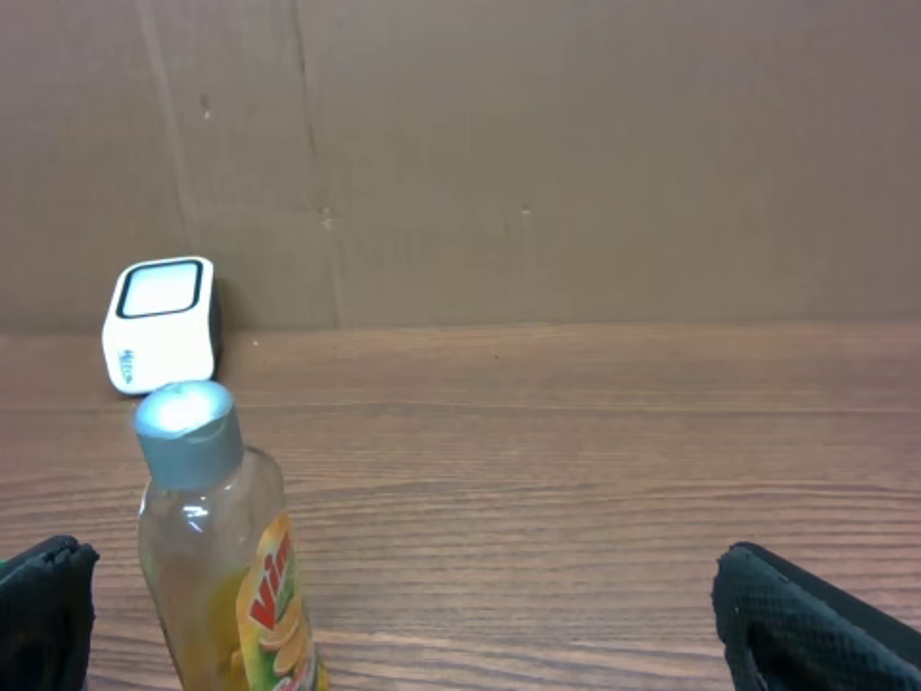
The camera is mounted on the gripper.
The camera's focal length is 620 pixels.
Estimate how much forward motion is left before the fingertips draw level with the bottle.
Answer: It's 8.3 centimetres.
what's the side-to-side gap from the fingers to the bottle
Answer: Roughly 6.6 centimetres left for the bottle.
